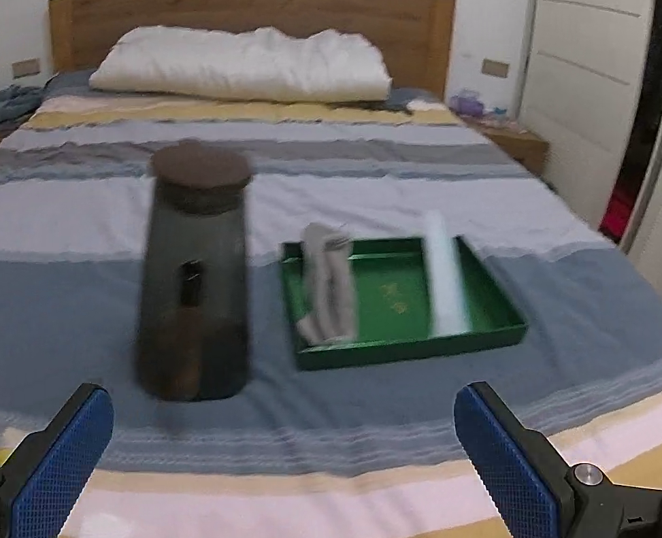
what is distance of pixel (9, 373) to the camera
about 39.4 centimetres
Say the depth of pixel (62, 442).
about 7.2 centimetres
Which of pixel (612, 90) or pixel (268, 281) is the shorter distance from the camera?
pixel (268, 281)
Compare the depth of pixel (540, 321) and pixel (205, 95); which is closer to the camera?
pixel (540, 321)
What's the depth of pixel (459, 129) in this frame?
about 128.3 centimetres
